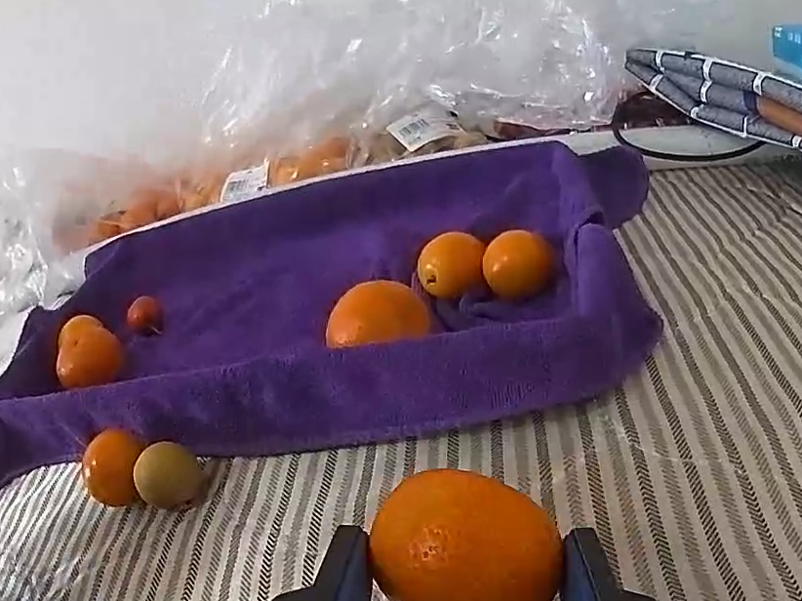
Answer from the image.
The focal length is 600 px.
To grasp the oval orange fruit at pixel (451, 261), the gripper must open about 2.9 centimeters.
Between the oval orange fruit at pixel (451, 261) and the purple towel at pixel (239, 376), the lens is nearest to the purple towel.
